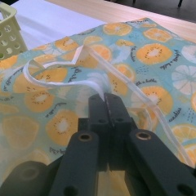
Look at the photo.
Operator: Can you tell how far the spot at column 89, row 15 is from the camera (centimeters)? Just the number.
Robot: 40.1
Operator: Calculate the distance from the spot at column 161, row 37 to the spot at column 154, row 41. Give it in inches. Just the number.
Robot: 0.7
